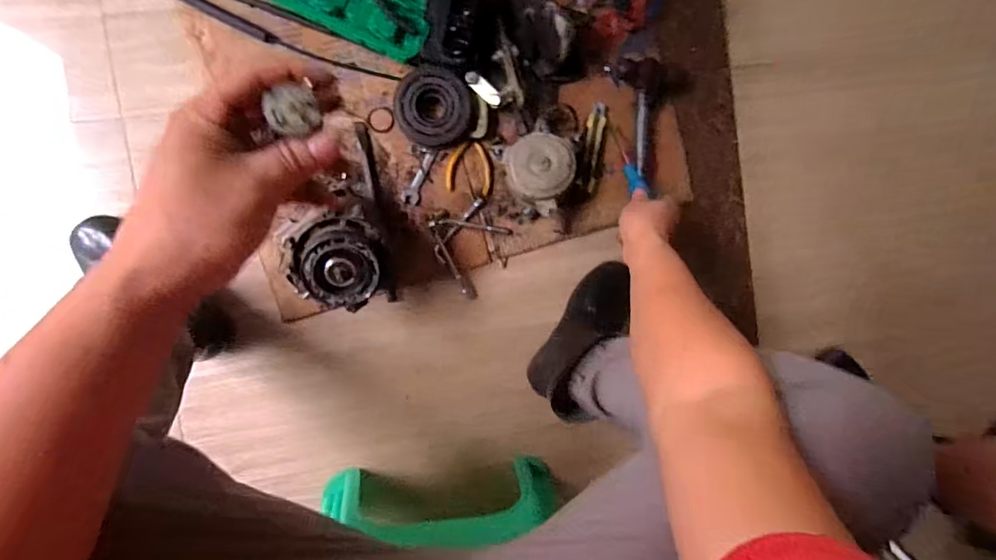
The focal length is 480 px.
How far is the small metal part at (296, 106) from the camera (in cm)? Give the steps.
Opposite edges: (261, 110), (321, 110)
Actual span ~ 3.2 cm
Apparent span = 321 - 261 = 60 px
Depth = focal length * actual span / apparent span = 480 * 3.2 / 60 = 25.6 cm
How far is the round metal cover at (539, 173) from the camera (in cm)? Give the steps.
Opposite edges: (546, 130), (546, 217)
Actual span ~ 13.2 cm
Apparent span = 217 - 130 = 87 px
Depth = focal length * actual span / apparent span = 480 * 13.2 / 87 = 72.8 cm
